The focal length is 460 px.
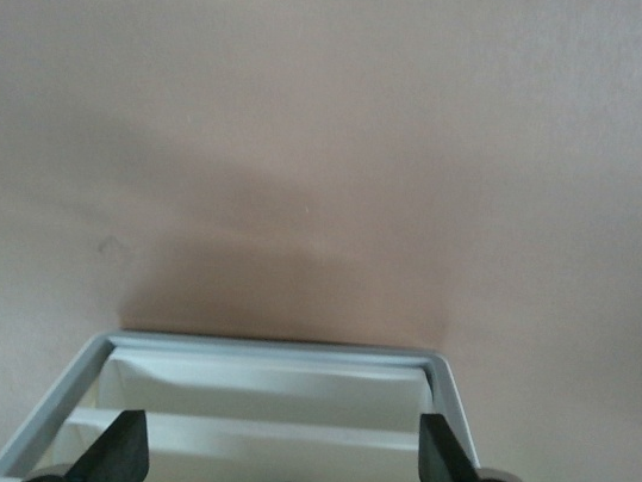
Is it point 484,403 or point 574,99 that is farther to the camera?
point 484,403

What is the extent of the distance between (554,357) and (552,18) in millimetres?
242

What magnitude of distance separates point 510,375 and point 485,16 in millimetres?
265

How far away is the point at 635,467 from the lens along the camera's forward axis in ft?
1.326

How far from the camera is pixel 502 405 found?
38.5cm

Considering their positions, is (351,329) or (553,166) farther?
(351,329)

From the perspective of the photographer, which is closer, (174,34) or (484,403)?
(174,34)

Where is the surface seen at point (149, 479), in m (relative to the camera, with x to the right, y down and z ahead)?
(-0.126, 0.174, 0.326)

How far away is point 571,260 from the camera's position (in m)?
0.324

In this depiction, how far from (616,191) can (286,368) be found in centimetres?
25.9

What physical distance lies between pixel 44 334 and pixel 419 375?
319 millimetres

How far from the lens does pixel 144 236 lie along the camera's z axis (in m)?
0.341

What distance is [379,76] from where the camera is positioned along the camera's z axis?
0.282 m

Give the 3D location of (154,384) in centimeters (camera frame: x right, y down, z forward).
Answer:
(-13.6, 11.8, 36.8)

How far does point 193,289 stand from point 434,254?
185 mm

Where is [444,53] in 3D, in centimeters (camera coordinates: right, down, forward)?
(7.2, -10.9, 27.4)

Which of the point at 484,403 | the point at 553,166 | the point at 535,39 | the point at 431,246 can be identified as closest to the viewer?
the point at 535,39

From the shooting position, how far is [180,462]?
0.317 meters

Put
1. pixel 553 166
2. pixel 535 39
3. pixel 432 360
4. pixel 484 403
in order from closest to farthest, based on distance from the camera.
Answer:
pixel 535 39
pixel 553 166
pixel 432 360
pixel 484 403

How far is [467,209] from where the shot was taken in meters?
0.314

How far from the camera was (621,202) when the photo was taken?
0.304 m

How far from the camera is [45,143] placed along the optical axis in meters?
0.315

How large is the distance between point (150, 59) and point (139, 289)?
0.173 m
